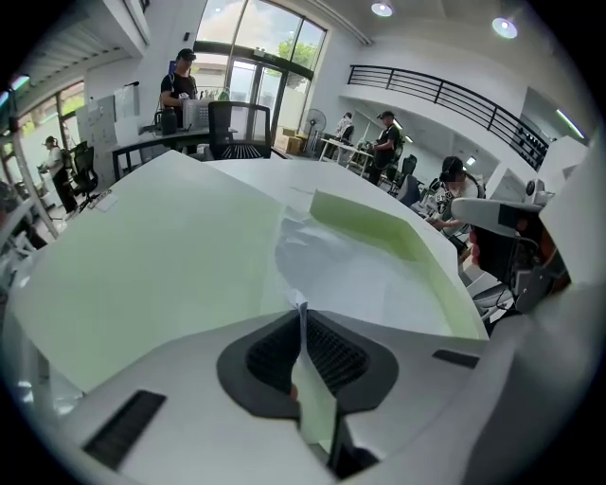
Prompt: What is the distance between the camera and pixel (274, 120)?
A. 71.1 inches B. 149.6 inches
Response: B. 149.6 inches

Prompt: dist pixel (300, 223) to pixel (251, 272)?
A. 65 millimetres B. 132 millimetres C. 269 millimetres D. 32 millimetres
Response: B. 132 millimetres

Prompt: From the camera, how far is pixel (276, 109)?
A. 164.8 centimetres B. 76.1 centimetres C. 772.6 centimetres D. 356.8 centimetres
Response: D. 356.8 centimetres

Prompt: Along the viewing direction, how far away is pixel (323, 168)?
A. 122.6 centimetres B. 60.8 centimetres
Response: B. 60.8 centimetres

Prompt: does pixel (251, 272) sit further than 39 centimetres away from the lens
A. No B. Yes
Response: A. No

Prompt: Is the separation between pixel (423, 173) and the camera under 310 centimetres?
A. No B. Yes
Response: A. No

